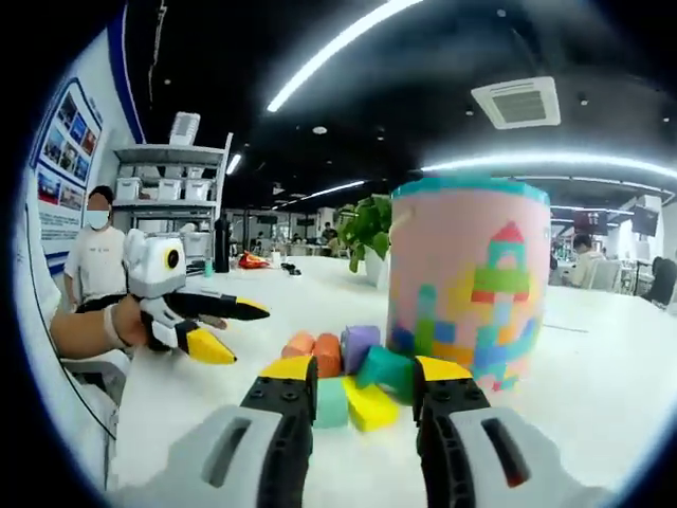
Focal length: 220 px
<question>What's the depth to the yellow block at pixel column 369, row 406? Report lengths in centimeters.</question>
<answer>Roughly 14.5 centimeters</answer>
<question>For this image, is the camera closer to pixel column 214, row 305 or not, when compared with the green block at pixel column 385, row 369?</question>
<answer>No</answer>
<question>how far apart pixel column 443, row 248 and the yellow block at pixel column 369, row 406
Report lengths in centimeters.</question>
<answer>Roughly 14.0 centimeters</answer>
